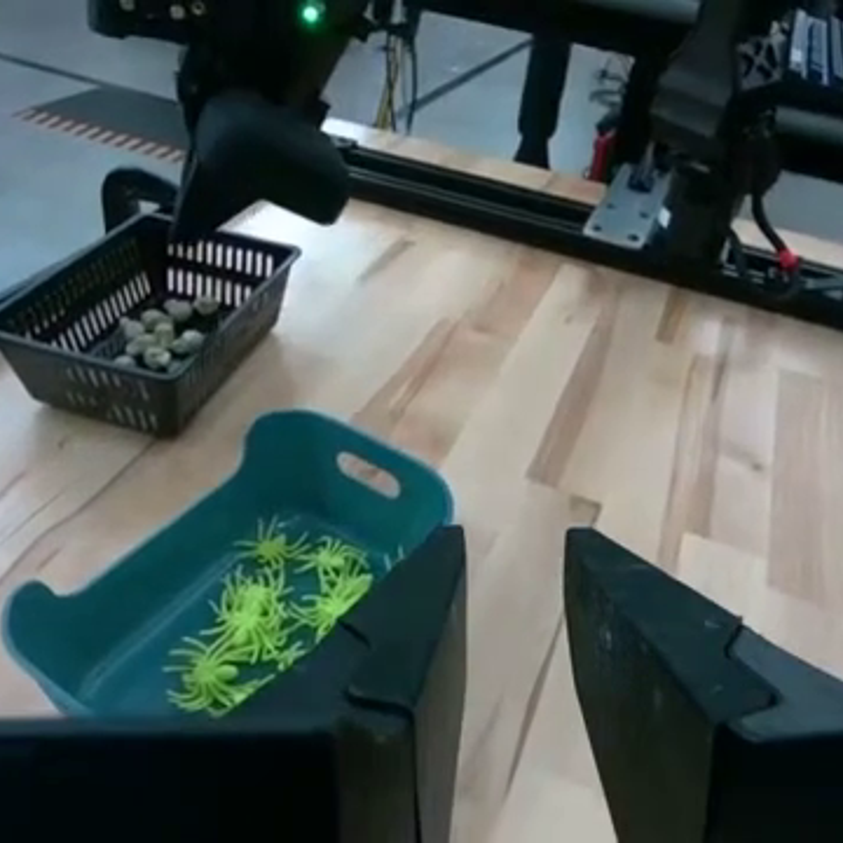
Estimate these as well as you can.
Prompt: If the gripper swept sideways toward the smaller spider @ (268, 549), which of its sides, right or left, would the gripper reach last, as seen from the camera?
Response: left

Prompt: To get the teal bin @ (92, 640) more centred, should the arm rotate the camera a bit right?
Response: no

